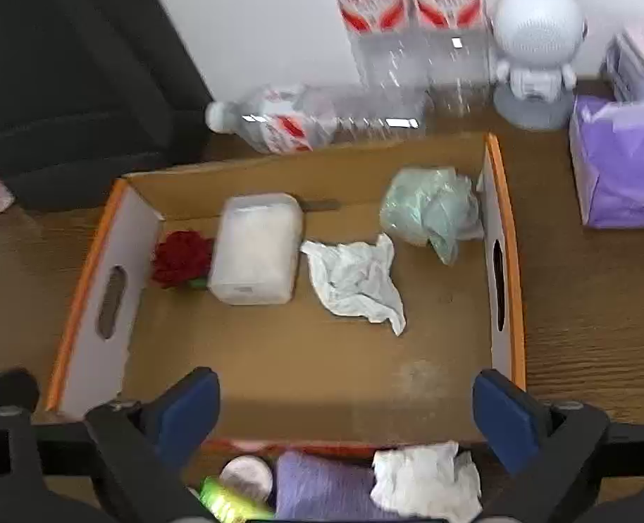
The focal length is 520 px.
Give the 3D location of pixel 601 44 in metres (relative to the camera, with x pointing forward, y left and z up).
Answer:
(0.439, -0.277, 0.218)

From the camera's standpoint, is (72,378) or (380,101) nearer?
(72,378)

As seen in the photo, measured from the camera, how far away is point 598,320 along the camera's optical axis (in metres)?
0.345

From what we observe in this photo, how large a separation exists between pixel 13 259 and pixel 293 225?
1.229 ft

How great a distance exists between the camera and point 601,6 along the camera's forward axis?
1.323 ft

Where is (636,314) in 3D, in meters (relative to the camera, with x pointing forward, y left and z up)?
(0.338, -0.232, -0.040)

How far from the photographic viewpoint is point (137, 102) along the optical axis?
43.3cm

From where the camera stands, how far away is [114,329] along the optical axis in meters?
0.425

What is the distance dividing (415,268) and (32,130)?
403 mm

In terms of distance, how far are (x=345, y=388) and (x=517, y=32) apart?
315 mm

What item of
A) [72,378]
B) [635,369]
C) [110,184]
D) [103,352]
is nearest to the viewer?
[635,369]

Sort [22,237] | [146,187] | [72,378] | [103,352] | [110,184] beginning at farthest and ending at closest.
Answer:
[22,237]
[110,184]
[146,187]
[103,352]
[72,378]

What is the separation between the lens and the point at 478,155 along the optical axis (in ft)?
1.284

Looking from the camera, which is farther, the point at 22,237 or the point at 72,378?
the point at 22,237

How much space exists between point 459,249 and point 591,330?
0.122 m

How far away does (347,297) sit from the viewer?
0.392 meters

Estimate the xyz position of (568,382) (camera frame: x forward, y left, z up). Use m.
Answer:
(0.329, -0.170, -0.085)

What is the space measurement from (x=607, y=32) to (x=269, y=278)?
399 millimetres

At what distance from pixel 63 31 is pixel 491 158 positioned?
0.351 metres

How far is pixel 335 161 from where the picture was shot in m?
0.414

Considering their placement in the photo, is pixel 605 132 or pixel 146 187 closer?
pixel 605 132

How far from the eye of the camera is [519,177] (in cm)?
43.0

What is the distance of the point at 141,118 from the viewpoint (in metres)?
0.440
